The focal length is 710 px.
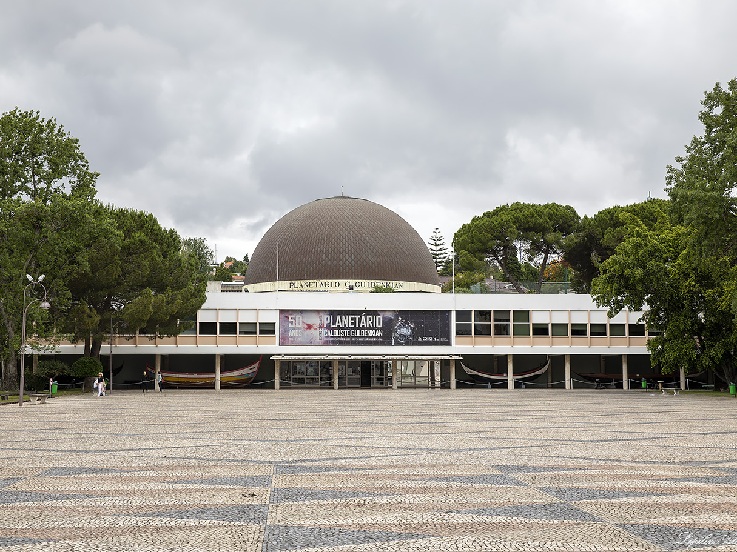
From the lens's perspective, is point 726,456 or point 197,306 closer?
point 726,456

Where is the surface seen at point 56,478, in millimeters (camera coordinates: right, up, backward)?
(-3804, -2474, -8573)

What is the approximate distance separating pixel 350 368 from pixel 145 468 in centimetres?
4020

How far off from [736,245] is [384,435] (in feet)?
71.9

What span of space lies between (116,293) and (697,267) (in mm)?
29823

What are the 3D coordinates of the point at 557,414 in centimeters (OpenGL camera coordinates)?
(570, -418, -2138)

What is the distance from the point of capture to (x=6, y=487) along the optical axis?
797cm

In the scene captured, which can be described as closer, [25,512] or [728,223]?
[25,512]

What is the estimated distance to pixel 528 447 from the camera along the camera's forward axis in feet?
40.8

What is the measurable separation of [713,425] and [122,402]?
2142 cm

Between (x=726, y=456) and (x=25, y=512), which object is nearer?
(x=25, y=512)

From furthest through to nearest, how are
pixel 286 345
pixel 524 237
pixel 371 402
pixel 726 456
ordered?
pixel 524 237 > pixel 286 345 > pixel 371 402 > pixel 726 456

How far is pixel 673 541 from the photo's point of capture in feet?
18.1

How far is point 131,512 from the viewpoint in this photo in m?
6.56

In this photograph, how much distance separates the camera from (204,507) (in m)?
6.85

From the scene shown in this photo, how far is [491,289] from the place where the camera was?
48.2 meters

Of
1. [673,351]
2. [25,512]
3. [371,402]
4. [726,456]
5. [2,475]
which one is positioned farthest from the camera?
[673,351]

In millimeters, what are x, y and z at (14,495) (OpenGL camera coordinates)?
(-3736, -2326, -7434)

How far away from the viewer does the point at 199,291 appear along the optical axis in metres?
41.1

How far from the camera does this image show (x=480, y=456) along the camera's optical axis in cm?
1112

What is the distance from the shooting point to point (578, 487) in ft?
26.6

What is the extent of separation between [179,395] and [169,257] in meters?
7.63

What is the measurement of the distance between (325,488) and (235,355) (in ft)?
143
